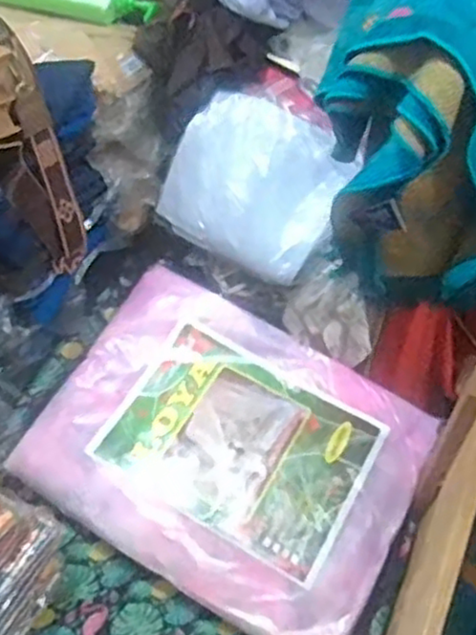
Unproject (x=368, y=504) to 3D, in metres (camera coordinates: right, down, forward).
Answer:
(0.148, 0.210, 0.819)

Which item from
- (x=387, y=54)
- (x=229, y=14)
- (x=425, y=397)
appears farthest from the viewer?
(x=425, y=397)

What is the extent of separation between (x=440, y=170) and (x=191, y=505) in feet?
1.482

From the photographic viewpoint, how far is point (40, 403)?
35.59 inches

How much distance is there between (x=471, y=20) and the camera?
1.729 ft

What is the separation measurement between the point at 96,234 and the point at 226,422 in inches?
11.19

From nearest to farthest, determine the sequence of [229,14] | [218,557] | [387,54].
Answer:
1. [387,54]
2. [218,557]
3. [229,14]

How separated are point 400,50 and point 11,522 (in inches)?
21.61

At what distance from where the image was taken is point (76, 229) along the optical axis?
2.705 ft

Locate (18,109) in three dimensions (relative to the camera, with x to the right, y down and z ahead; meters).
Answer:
(-0.226, -0.215, 0.722)

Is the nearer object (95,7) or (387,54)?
(387,54)

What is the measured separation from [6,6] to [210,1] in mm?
280

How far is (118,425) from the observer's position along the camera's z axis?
0.863 m

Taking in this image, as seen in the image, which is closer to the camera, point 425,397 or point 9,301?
point 9,301

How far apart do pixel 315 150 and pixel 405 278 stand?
0.750 feet

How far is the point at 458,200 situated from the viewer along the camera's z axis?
2.100ft

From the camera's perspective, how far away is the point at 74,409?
2.894 ft

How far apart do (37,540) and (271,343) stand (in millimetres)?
365

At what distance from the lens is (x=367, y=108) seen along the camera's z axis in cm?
57.8

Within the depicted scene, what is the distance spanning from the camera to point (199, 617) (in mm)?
802

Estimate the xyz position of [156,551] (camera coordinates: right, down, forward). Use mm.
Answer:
(-88, 252, 791)

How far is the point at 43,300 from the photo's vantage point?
862mm

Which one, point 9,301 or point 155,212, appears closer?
point 9,301
